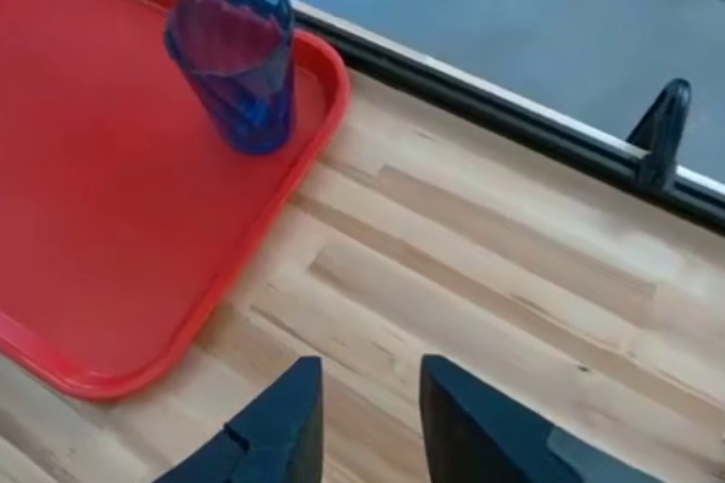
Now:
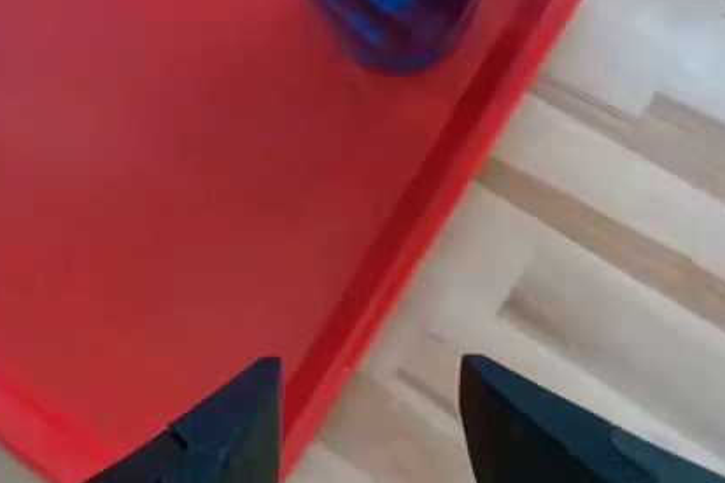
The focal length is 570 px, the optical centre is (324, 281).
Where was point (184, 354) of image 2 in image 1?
[125, 303]
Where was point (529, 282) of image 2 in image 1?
[322, 255]
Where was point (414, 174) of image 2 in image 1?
[263, 203]
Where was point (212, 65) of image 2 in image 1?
[157, 151]
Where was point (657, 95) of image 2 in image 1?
[385, 165]
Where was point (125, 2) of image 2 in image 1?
[111, 120]
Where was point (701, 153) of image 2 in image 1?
[407, 191]
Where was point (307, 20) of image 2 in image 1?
[210, 130]
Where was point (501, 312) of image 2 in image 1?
[308, 271]
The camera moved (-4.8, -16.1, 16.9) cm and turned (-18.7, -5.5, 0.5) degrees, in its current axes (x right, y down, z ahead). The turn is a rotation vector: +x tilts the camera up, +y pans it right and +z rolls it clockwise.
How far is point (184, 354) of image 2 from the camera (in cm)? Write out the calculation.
Match in image 1: (125, 303)
Lens distortion: small
With the camera's turn undone = (125, 303) rotated by (18.7, 5.5, -0.5) degrees = (178, 116)
Parallax in y = 116 - 354 = -238 px
Pixels from centre = 116 - 281 = -165 px
Depth = (focal length * move down - pixels from centre * move ahead) / parallax = (570 * (-16.1) - (-165) * 16.9) / (-238) = (-9177 - (-2788.5)) / (-238) = -6388.5 / (-238) = 26.8 cm
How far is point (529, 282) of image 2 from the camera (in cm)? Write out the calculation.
Match in image 1: (322, 255)
Lens distortion: small
With the camera's turn undone = (322, 255) rotated by (18.7, 5.5, -0.5) degrees = (378, 58)
Parallax in y = 58 - 282 = -224 px
Pixels from centre = 58 - 281 = -223 px
Depth = (focal length * move down - pixels from centre * move ahead) / parallax = (570 * (-16.1) - (-223) * 16.9) / (-224) = (-9177 - (-3768.7)) / (-224) = -5408.3 / (-224) = 24.1 cm
